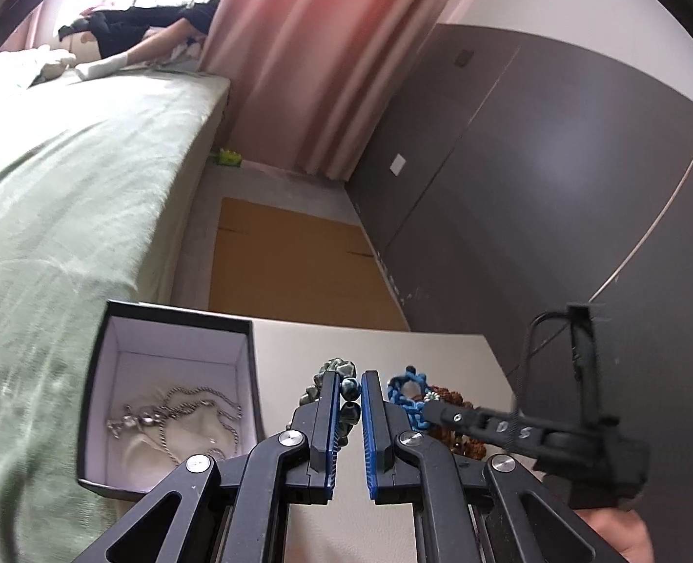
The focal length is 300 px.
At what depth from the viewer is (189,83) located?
32.36 inches

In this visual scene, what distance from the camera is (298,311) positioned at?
0.90 metres

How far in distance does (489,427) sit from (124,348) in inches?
10.05

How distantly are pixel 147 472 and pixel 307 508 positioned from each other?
110 millimetres

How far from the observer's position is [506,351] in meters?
0.70

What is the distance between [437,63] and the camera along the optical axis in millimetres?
1085

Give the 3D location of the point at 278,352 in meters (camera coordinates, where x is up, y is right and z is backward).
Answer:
(-0.061, -0.059, -0.249)

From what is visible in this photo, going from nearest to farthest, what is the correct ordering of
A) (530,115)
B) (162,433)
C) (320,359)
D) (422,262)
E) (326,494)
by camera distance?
(326,494)
(162,433)
(320,359)
(530,115)
(422,262)

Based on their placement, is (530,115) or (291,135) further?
(291,135)

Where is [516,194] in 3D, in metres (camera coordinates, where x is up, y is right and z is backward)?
(0.256, 0.485, -0.739)

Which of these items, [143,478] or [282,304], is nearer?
[143,478]

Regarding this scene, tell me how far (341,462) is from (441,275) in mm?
855

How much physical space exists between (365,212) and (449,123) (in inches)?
24.39

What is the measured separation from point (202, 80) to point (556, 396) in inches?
62.01

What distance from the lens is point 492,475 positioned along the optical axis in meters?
0.06

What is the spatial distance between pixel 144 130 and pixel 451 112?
3.442 ft

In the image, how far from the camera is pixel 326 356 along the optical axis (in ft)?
0.88

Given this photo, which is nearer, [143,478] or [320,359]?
[143,478]

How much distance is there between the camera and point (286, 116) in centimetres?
129.6

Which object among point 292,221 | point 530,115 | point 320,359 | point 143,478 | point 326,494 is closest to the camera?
point 326,494

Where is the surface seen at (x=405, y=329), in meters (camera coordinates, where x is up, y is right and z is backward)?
(-0.170, 0.210, -1.050)

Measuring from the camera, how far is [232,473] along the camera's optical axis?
0.213 feet

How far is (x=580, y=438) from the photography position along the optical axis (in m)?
0.11
